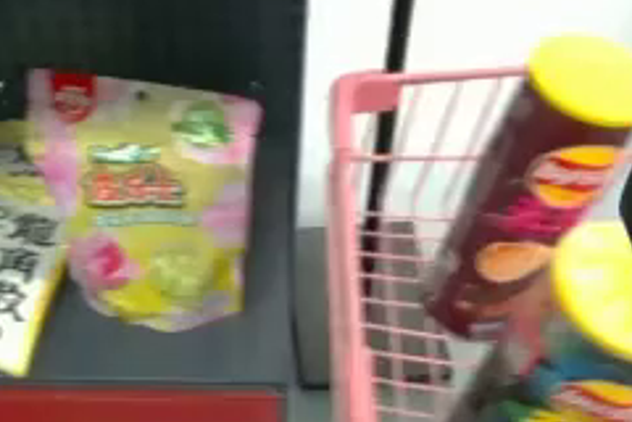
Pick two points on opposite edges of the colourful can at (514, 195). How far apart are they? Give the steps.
Real span ≈ 20.8 cm
Edges: (431, 314), (621, 45)
Span in pixels = sqrt((621 - 431)^2 + (314 - 45)^2) = 329 px
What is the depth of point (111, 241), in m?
0.66
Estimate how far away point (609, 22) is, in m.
1.86
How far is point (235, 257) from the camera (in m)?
0.66
